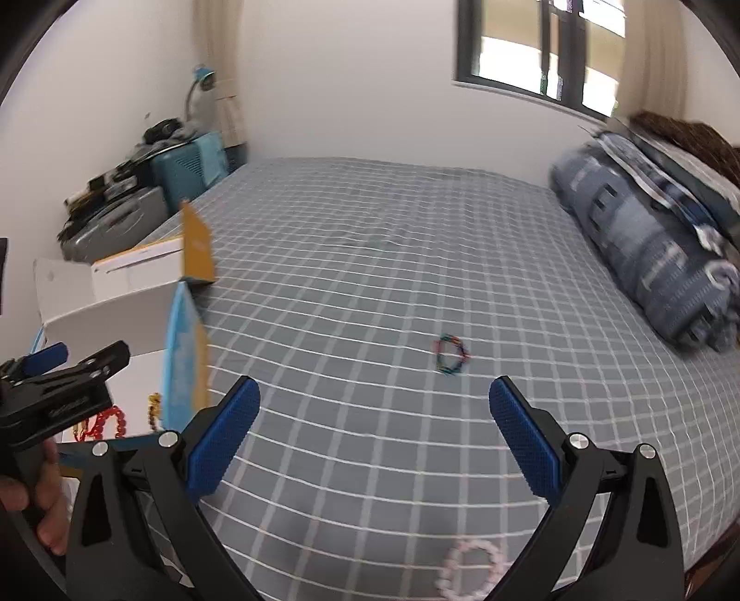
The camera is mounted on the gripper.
(1) Give an estimate of the distance between the point at (316, 149) and the point at (468, 507). [metres] Tell me briefly.
Solution: Straight line: 1.328 m.
(2) what depth is the point at (601, 210) at
[metres] Tell me briefly.
Solution: 0.635 m.
(3) I'd like to know the distance between the point at (349, 287) and the point at (601, 210). [metres] Answer in a sentence.
Solution: I get 0.776 m.
(4) I need to know if the point at (349, 287) is closer than 0.96 m to the camera.
Solution: yep
(5) Can you tell me whether the point at (526, 460) or the point at (468, 507) is closer to the camera? Answer in a sentence.
Solution: The point at (526, 460) is in front.
(6) Which of these is closer to the viewer: the point at (499, 339) or the point at (315, 171)? Answer in a sentence.
Solution: I'd say the point at (499, 339).
(7) 0.5 m: is the point at (316, 149) farther than that from the camera?
Solution: yep
(8) So how far is the point at (499, 339) from the point at (526, 460)? [metres] Answer in a sentence.
Solution: It's about 0.389 m.
